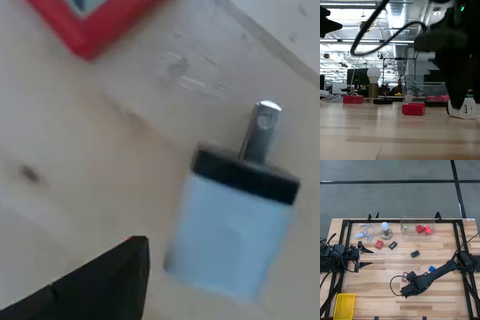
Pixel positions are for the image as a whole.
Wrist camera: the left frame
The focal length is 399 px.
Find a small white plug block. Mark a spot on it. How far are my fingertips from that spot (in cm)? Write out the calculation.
Where the fingertips would meet: pixel (257, 254), depth ≈ 10.9 cm
Small white plug block: pixel (233, 219), depth ≈ 9.0 cm
Ahead = object depth - fingertip depth = 9.0 - 10.9 = -1.9 cm
Right of the fingertips ≈ -0.7 cm
Down from the fingertips ≈ -1.1 cm
Distance = √(ahead² + right² + down²) = √((-1.9)² + (-0.7)² + (-1.1)²) = 2.3 cm
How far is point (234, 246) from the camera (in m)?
0.092
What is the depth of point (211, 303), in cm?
12.8
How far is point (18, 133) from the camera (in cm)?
11.3
